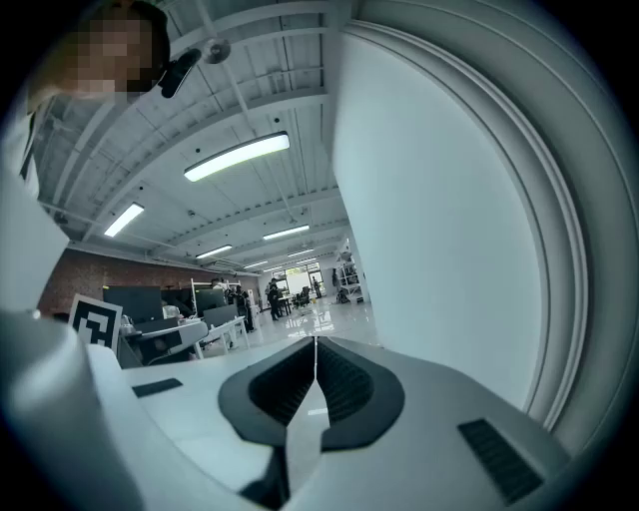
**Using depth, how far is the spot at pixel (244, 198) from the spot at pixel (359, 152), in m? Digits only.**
2.550

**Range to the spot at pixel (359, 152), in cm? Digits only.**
94.1

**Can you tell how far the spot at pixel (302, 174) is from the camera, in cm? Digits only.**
252.9

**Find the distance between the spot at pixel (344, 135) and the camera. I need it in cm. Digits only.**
107.3

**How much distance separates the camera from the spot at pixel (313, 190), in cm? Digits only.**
310.1

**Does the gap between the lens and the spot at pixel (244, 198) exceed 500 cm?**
no

